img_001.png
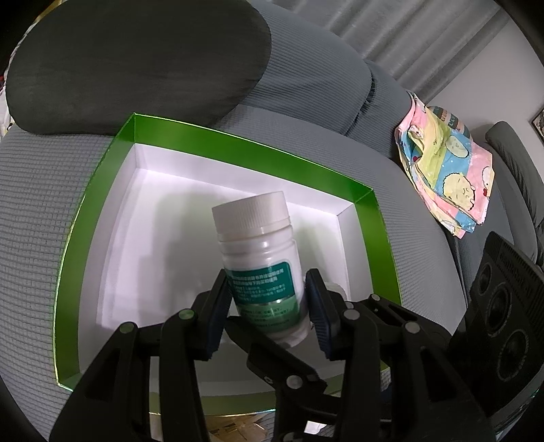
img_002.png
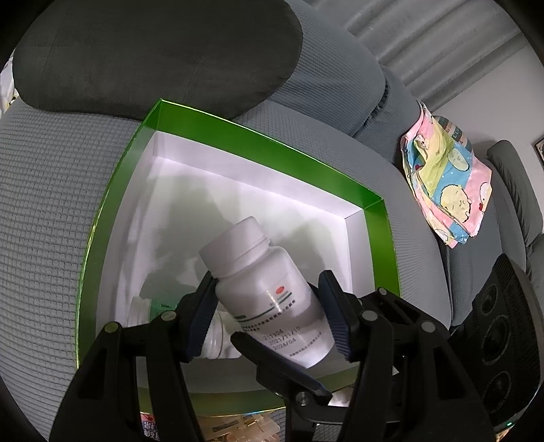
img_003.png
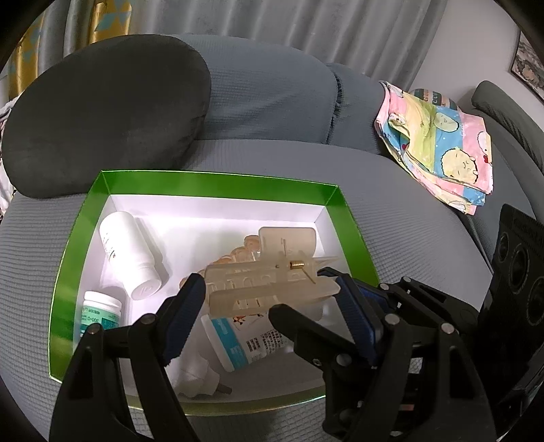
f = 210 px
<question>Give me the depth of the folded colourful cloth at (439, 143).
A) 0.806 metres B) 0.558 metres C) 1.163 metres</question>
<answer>B</answer>
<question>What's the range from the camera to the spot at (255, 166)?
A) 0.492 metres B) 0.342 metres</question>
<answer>B</answer>
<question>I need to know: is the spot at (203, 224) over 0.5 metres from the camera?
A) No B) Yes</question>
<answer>A</answer>
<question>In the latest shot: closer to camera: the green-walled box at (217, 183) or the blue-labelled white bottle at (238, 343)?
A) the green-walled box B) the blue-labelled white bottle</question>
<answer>B</answer>
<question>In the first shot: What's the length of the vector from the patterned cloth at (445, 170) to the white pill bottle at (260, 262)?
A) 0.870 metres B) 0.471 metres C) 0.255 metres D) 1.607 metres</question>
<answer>A</answer>
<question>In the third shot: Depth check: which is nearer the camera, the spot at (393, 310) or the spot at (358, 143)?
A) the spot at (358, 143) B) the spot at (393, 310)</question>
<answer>B</answer>
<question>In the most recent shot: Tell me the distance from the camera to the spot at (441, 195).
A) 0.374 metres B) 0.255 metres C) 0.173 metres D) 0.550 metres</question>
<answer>D</answer>
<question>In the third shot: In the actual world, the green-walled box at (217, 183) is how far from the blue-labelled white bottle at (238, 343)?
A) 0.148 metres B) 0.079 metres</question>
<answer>A</answer>
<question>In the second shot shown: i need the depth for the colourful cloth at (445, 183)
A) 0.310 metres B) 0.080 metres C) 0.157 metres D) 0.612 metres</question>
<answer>D</answer>
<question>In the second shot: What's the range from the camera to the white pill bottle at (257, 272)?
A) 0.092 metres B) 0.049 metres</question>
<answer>A</answer>
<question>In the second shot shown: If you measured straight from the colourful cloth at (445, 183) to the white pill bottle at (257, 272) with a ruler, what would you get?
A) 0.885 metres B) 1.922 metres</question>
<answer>A</answer>
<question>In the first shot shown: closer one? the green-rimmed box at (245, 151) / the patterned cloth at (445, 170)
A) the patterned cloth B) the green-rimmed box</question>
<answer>B</answer>
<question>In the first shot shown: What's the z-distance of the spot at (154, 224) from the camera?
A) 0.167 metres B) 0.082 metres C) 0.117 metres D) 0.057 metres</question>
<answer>A</answer>
